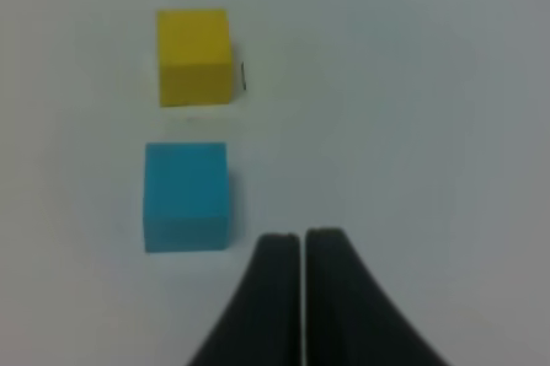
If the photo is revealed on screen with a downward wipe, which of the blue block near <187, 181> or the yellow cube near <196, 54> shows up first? the yellow cube
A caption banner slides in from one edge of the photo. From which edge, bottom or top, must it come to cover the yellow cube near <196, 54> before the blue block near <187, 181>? top
